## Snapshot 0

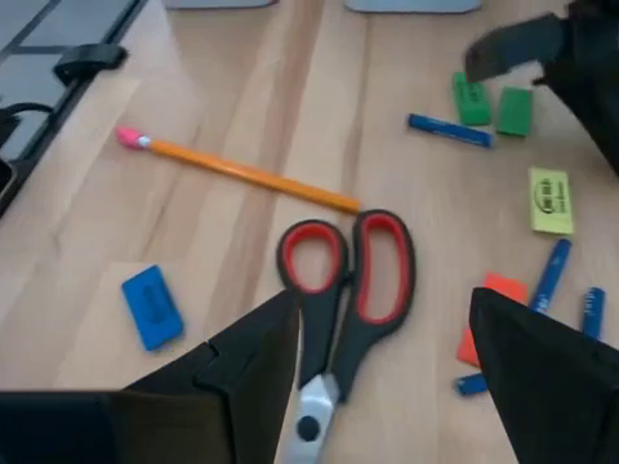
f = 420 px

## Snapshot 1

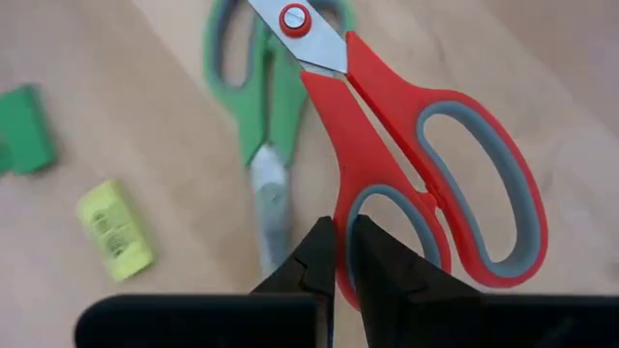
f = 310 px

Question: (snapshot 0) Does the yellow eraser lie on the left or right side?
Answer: Right.

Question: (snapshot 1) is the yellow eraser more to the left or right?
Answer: Left.

